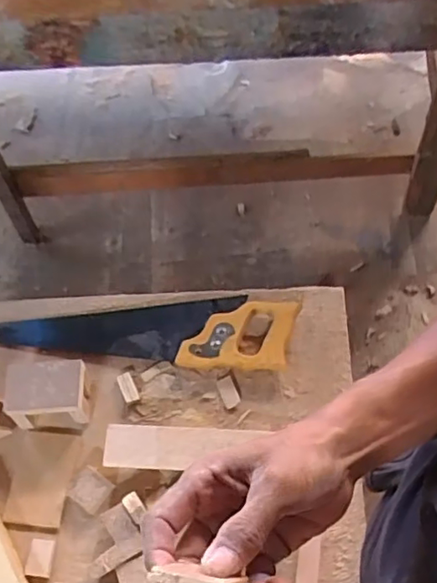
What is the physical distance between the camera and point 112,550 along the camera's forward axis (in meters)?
0.606

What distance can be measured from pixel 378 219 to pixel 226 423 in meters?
1.233

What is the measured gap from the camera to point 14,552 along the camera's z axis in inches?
24.56

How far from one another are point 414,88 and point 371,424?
191.4 cm

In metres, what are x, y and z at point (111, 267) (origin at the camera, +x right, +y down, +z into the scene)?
(-0.311, -0.056, 1.755)

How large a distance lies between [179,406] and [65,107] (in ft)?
5.559

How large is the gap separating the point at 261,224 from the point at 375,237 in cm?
34.2

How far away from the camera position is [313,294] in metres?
0.776

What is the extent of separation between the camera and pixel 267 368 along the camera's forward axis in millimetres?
721

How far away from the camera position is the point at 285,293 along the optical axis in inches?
30.73

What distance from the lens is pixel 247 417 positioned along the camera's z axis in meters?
0.695

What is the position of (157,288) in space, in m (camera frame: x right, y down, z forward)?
(-0.178, 0.004, 1.754)

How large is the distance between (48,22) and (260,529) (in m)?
1.229

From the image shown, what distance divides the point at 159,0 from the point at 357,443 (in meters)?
1.091

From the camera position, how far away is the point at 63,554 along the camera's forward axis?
625mm

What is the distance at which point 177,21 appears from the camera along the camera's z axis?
1270 millimetres

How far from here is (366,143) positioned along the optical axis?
2020 mm

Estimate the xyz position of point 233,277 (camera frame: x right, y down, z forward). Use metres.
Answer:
(0.045, -0.028, 1.683)
